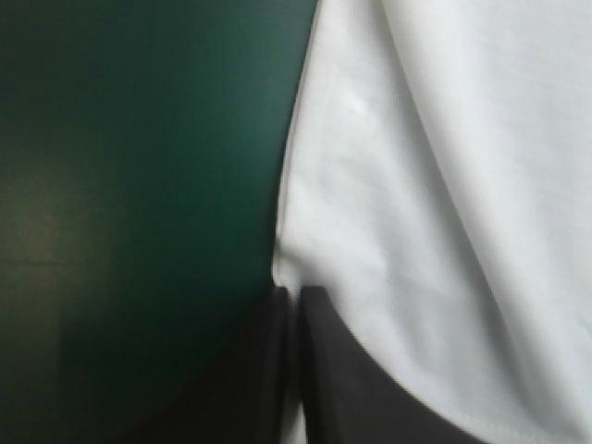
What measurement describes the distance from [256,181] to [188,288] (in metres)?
0.033

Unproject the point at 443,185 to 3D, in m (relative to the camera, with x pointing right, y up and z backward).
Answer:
(0.040, 0.004, -0.120)

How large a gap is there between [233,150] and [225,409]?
67mm

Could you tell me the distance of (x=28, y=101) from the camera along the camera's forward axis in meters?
0.112

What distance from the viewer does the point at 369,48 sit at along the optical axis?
119 mm

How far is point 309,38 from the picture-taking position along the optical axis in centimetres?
11.8

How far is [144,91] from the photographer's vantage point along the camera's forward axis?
0.376ft

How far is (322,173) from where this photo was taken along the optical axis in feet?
0.387

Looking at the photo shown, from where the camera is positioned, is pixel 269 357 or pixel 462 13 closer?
pixel 269 357

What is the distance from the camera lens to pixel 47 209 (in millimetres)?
114

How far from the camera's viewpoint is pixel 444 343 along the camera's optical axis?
0.122 m

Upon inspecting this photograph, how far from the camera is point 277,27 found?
117 millimetres

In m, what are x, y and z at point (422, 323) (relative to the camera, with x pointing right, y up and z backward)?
(0.034, -0.033, -0.121)

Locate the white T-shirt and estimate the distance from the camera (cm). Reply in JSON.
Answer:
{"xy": [425, 204], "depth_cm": 12.0}

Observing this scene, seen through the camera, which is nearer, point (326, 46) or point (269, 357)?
point (269, 357)

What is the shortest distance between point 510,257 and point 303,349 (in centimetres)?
6.0

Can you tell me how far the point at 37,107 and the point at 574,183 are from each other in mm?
140
